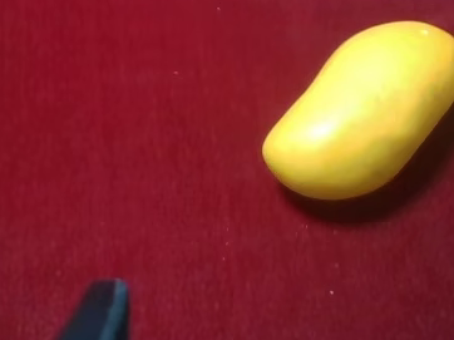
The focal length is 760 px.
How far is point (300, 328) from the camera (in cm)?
34.1
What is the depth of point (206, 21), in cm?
43.7
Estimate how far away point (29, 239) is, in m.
0.365
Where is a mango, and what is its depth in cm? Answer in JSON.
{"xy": [388, 84], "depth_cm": 34.9}
